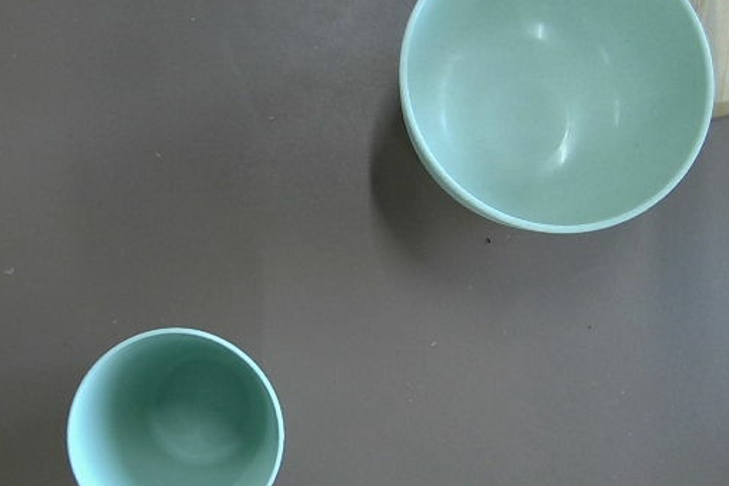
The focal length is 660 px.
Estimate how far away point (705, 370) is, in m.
0.329
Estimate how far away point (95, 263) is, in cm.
32.4
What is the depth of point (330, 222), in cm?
32.9
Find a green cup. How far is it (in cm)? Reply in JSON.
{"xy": [175, 436], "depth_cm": 31.7}
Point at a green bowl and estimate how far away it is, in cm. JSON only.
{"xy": [555, 76], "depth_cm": 32.4}
